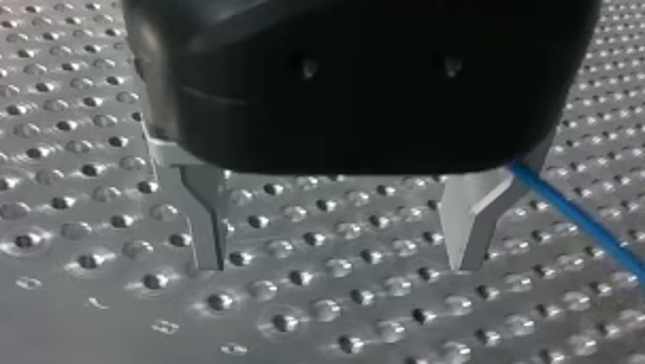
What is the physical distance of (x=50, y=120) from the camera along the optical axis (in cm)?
23.7

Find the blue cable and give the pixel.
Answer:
(618, 252)

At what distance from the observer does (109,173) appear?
8.69 inches

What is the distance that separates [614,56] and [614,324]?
25.2 cm

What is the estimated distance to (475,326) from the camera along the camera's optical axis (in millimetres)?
201

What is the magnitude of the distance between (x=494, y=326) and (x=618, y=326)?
45mm

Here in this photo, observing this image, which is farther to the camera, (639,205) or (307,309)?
(639,205)

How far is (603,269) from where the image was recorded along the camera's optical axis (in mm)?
239

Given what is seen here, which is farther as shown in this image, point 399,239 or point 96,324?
point 399,239

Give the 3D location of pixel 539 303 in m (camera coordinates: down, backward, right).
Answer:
(0.040, -0.217, 0.072)

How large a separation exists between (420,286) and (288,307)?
0.047m

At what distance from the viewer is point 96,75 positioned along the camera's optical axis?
269 mm

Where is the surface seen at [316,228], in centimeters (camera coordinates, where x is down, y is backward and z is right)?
(1.6, -22.2, -0.2)

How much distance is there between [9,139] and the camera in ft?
0.732

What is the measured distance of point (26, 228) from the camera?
0.191m

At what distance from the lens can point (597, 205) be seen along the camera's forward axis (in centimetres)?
27.3

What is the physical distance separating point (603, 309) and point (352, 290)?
8.8cm

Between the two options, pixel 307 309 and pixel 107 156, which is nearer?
pixel 307 309
